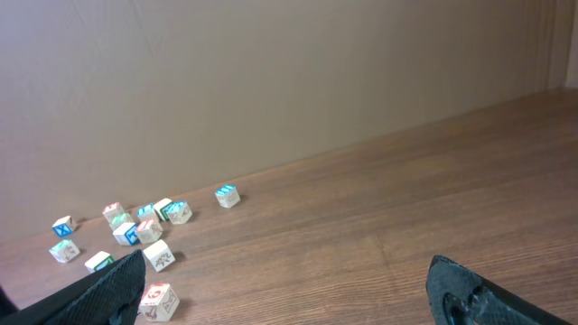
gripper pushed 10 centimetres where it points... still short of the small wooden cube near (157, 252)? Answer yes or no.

Yes.

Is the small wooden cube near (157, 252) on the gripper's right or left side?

The small wooden cube near (157, 252)? left.

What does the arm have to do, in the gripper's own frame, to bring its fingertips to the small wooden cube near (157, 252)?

The gripper should go 19.2 centimetres to the left, 22.9 centimetres down and 26.2 centimetres forward.

